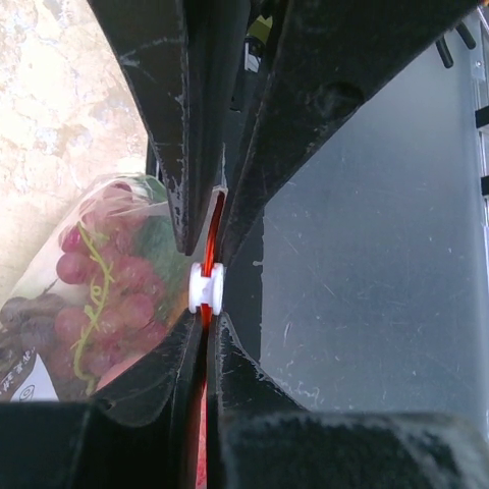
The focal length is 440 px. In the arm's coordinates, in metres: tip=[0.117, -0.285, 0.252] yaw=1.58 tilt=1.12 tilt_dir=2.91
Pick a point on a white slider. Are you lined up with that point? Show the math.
White slider: at (205, 287)
Going straight down, the gripper lands at: (128, 328)
Gap right in the picture ≈ -0.009 m (measured in the arm's xy plane; from this camera angle, the point appears right of the landing spot)
Gap up in the picture ≈ 0.008 m
Picture right, in the arm's axes = (cos(yaw), sin(yaw)) = (cos(1.58), sin(1.58)) = (-0.009, 1.000)
Picture up, in the arm's axes = (-sin(yaw), cos(yaw)) = (-1.000, -0.009)
Move = gap right × picture right + gap up × picture up = -0.009 × (-0.009, 1.000) + 0.008 × (-1.000, -0.009) = (-0.008, -0.009) m
Target = tip + move = (0.117, -0.285) + (-0.008, -0.009) = (0.109, -0.294) m
Length of the move = √((-0.008)² + (-0.009)²) = 0.012 m
Lined up (within 0.02 m)? 0.012 < 0.02, so yes
